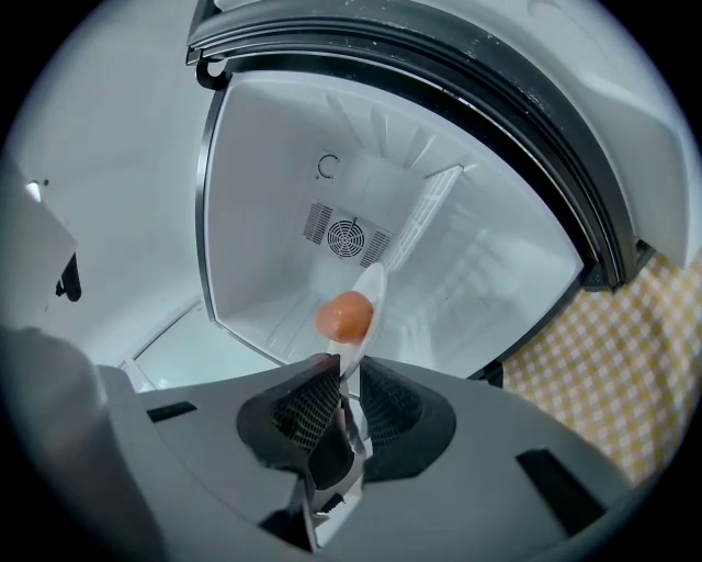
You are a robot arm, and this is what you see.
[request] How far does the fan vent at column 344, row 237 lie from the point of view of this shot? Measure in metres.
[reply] 0.340 m
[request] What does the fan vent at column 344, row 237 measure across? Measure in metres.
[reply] 0.076 m
